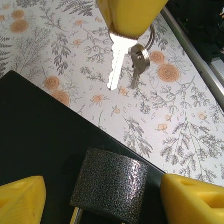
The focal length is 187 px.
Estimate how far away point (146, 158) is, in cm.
27.4
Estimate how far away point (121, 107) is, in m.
0.31
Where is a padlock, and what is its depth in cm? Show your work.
Pixel: (110, 189)
Edge pixels: (75, 187), (141, 200)
Apparent span = √((141 − 75)² + (200 − 187)²) = 67 px
Physical span ≈ 3.0 cm
Depth = focal length × physical span / apparent span = 187 × 3.0 / 67 = 8.4 cm
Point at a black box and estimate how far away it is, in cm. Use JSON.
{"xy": [17, 134], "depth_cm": 11.9}
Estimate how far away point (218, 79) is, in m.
0.33
